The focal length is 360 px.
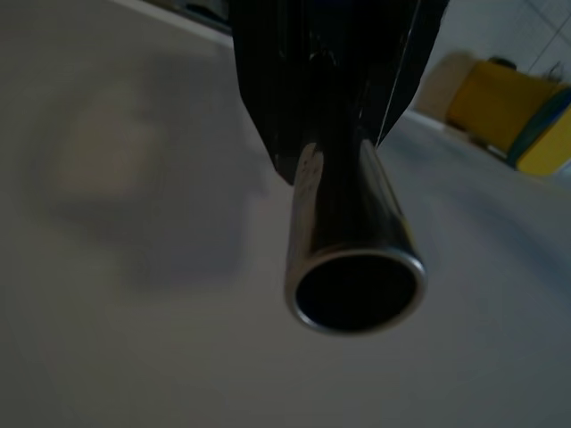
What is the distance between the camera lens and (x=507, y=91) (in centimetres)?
85.1

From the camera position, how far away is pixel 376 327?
67 mm

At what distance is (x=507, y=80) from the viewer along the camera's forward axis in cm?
85.4

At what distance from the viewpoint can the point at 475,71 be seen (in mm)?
898

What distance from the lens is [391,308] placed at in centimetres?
6.6

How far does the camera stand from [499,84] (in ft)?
2.84

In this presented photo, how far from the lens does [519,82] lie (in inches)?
32.74

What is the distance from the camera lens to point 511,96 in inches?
33.12

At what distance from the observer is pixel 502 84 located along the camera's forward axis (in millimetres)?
859
